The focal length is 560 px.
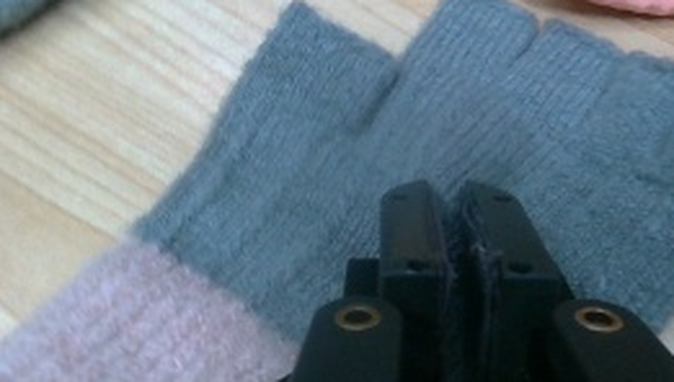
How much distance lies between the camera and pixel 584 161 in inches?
3.81

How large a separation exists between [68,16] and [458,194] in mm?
117

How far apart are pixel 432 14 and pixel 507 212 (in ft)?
0.248

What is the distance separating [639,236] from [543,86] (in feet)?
0.113

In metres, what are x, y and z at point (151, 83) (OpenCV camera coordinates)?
(-0.045, -0.026, 0.143)

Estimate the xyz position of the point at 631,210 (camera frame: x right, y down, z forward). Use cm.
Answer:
(5.1, 0.3, 9.2)

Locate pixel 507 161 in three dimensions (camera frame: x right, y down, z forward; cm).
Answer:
(3.1, -0.5, 9.9)

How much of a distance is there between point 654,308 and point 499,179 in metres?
0.035

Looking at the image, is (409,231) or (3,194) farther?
(3,194)

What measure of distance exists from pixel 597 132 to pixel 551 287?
0.140 ft

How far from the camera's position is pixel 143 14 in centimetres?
15.3

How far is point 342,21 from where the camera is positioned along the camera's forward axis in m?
0.148

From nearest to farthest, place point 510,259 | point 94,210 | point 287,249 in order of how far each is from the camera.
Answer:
1. point 510,259
2. point 287,249
3. point 94,210

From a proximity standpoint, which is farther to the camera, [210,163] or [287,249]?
[210,163]

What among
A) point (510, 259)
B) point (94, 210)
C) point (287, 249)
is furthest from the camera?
point (94, 210)

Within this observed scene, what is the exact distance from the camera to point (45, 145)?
0.137m

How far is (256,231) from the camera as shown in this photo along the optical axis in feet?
0.321

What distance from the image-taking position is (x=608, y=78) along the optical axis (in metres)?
0.107

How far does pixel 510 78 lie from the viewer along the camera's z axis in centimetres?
11.0

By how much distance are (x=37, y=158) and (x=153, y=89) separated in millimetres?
31

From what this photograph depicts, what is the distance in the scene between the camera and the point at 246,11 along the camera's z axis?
0.497 feet

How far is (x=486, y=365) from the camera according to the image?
0.242ft
